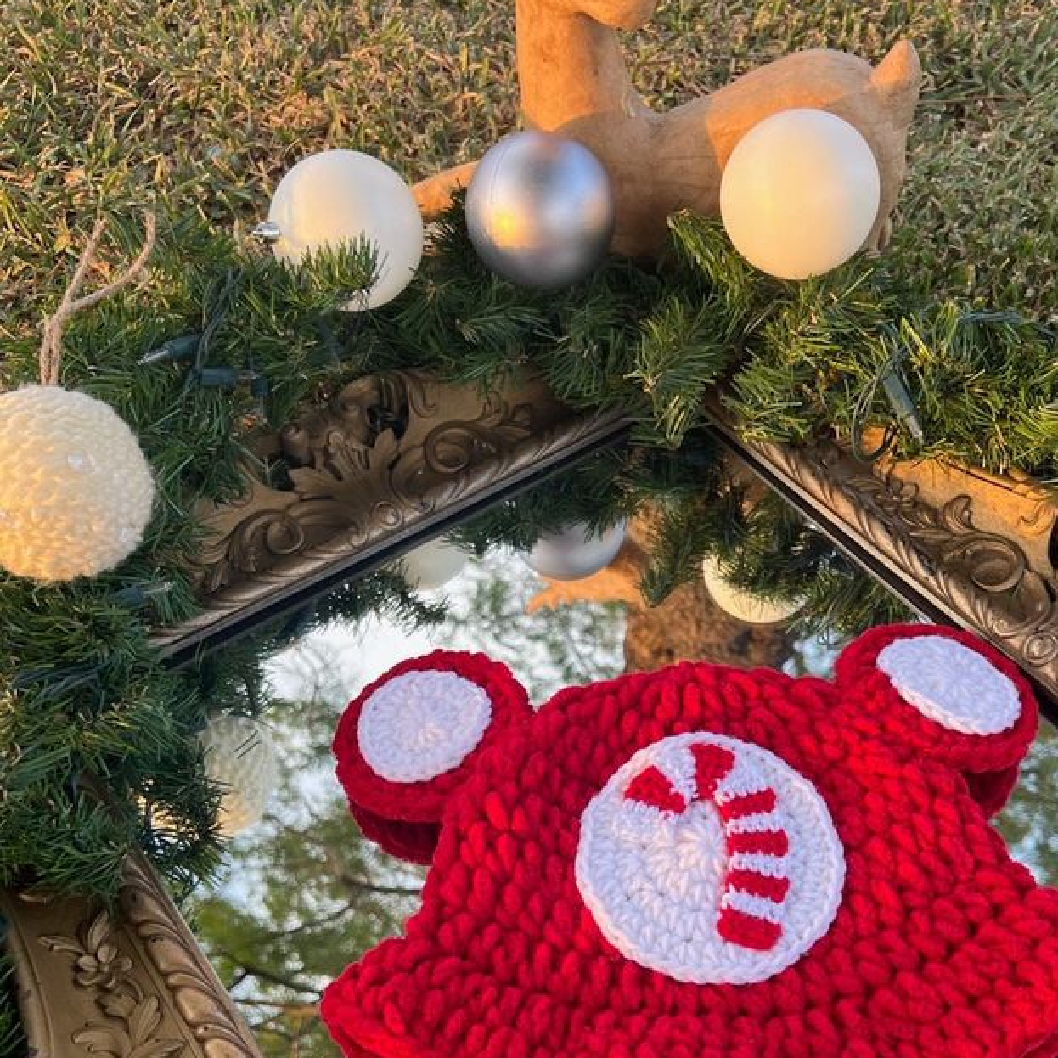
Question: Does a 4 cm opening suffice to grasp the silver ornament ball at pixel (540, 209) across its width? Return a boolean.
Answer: false

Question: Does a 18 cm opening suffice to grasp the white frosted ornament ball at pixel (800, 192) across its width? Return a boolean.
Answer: true

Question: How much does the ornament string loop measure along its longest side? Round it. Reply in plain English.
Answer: I'd say 9 cm.

